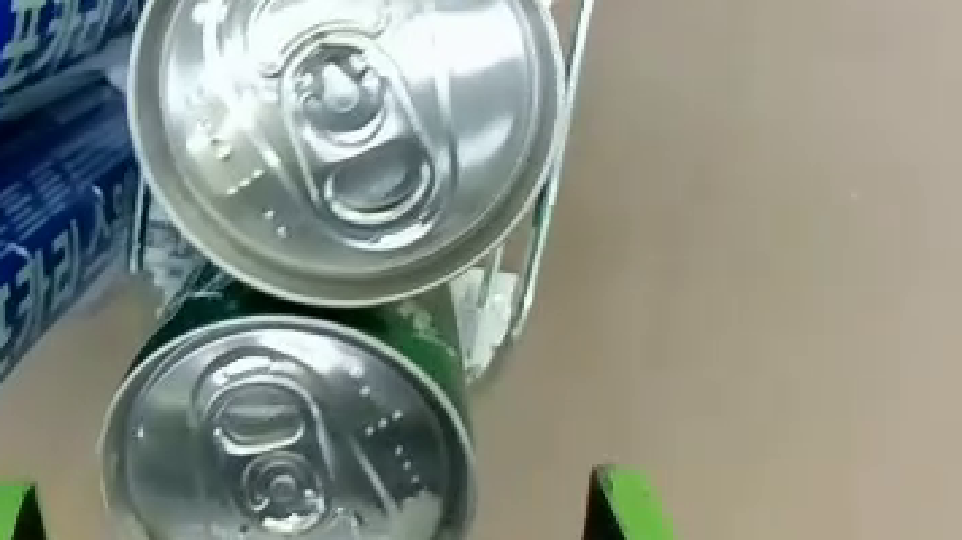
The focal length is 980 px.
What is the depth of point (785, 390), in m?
0.27
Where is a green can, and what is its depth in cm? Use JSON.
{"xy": [287, 452], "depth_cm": 12.3}
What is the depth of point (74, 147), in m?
0.19
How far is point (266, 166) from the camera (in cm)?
11.3
